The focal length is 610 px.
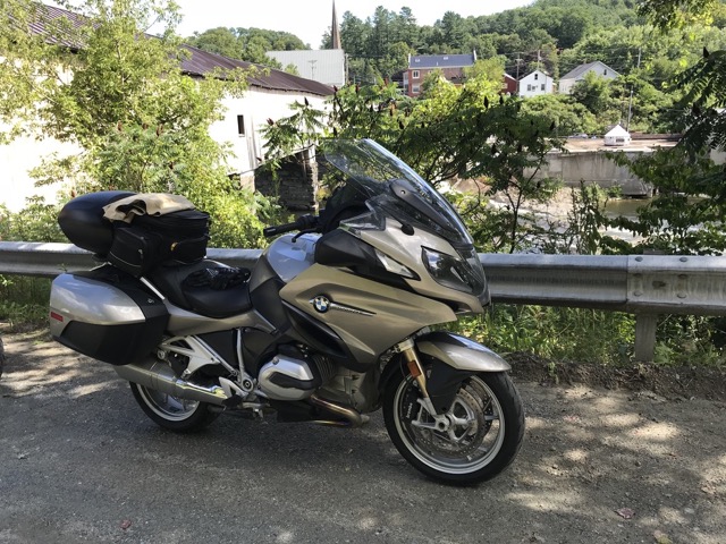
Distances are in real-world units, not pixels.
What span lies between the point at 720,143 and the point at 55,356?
5.69 metres

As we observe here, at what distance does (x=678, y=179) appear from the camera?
5.02 metres

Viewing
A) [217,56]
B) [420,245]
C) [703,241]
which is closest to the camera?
[420,245]

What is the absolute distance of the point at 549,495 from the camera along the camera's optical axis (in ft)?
9.21

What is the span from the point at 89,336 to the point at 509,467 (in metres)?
2.22

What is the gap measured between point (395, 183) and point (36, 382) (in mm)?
3132

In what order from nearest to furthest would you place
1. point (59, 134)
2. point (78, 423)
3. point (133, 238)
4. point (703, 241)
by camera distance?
1. point (133, 238)
2. point (78, 423)
3. point (703, 241)
4. point (59, 134)

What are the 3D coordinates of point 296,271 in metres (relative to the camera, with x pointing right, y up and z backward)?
(-0.31, 0.00, -2.84)

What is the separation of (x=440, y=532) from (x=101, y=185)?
6172mm

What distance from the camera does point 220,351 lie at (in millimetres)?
3129

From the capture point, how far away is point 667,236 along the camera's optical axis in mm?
4836

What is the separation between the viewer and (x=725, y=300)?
3.64 meters

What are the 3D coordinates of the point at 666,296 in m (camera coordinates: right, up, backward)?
(1.86, -0.15, -3.78)

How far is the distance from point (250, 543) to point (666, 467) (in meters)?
2.01

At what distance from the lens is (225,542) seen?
258 cm

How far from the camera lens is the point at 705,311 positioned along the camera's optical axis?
146 inches

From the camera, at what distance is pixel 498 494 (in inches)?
111

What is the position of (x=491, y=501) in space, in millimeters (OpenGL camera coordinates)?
(583, -1040, -2783)

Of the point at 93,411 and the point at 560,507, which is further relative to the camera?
the point at 93,411

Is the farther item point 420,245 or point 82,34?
point 82,34

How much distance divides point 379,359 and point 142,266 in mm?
1315

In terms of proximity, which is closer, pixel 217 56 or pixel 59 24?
pixel 59 24

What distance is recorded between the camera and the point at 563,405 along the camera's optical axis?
3.69 m
